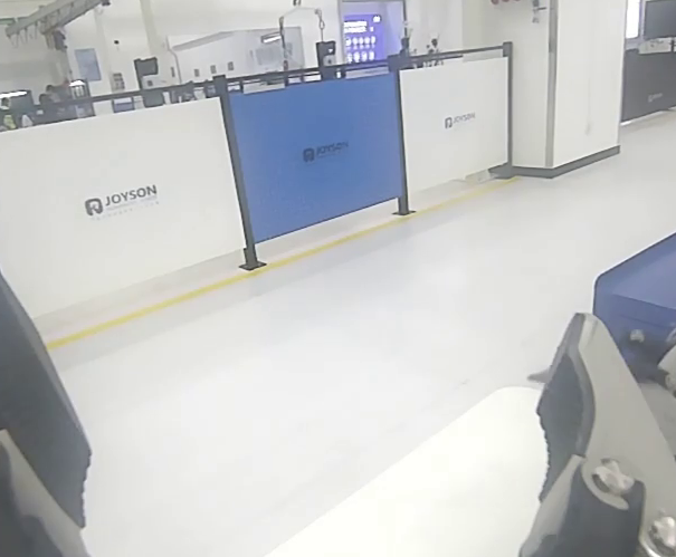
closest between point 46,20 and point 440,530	point 440,530
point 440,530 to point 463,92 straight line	4.29 metres
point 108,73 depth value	5.57 metres
